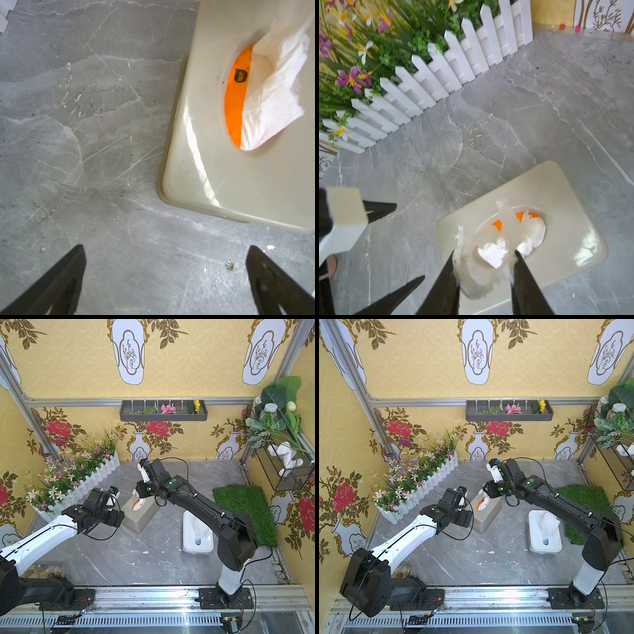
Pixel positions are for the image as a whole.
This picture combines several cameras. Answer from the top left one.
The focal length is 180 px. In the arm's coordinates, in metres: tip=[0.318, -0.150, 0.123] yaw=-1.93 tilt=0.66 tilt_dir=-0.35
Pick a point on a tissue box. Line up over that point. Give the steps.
Tissue box: at (246, 179)
Spot straight below the gripper: (164, 220)
Offset right in the image: about 0.063 m
Offset up in the image: about 0.041 m
Image right, in the arm's axes = (cos(yaw), sin(yaw)) = (cos(-1.93), sin(-1.93)) = (-0.352, -0.936)
Image up, in the arm's axes = (-sin(yaw), cos(yaw)) = (0.936, -0.352)
Move = offset right * image right + offset up * image up = 0.063 * (-0.352, -0.936) + 0.041 * (0.936, -0.352) = (0.016, -0.073) m
New position = tip + move = (0.318, -0.150) + (0.016, -0.073) = (0.334, -0.223) m
Length of the move = sqrt(0.016^2 + (-0.073)^2) = 0.075 m
Lined up before the move (within 0.02 m)? 0.075 >= 0.02, so no
